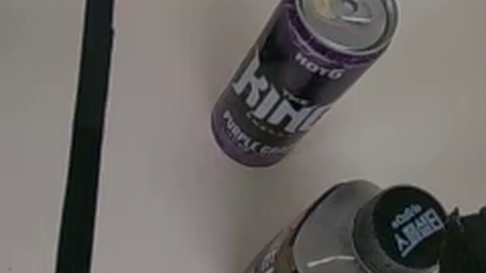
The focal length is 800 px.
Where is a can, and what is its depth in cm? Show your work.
Pixel: (306, 60)
Edges: (262, 28), (336, 98)
Size in pixels = √((336 − 262)² + (98 − 28)²) = 102 px
True size ≈ 5.3 cm
Depth = focal length × true size ÷ size in pixels = 800 × 5.3 ÷ 102 = 41.6 cm
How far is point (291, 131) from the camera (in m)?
0.463
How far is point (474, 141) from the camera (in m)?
0.576
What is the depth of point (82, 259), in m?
0.468
